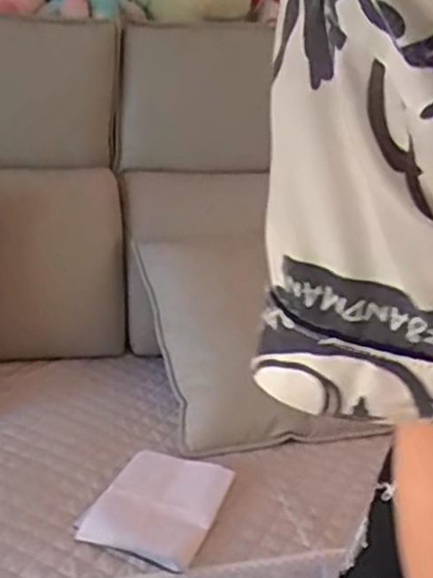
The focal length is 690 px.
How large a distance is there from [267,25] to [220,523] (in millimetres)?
1012

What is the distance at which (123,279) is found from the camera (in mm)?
1268

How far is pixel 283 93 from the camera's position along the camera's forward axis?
25.2cm

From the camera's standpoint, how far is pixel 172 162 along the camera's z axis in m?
1.304

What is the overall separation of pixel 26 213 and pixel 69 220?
84 millimetres

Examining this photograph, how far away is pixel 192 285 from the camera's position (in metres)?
1.132

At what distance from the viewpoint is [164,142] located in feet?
4.282

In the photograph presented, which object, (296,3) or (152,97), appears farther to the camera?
(152,97)

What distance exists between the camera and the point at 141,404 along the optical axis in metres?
1.141

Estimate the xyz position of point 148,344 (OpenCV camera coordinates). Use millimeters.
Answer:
(-126, 103, 1288)

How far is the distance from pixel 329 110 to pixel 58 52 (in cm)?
107.3

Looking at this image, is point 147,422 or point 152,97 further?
point 152,97

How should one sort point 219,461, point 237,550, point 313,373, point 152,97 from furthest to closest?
point 152,97
point 219,461
point 237,550
point 313,373

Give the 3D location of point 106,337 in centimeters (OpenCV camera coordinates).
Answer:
(-20.2, 8.9, 125.5)

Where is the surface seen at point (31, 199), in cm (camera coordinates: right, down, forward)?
(-31.2, -15.0, 116.9)

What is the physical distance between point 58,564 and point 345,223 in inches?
26.54

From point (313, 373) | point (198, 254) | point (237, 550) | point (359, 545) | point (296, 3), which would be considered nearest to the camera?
point (296, 3)

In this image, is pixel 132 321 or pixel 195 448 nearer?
pixel 195 448

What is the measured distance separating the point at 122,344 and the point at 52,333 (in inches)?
6.04

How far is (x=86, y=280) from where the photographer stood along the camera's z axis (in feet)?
4.011

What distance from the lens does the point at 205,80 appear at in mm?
1339

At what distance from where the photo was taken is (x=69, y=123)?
1239 millimetres

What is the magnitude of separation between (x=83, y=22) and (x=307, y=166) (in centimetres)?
110.9
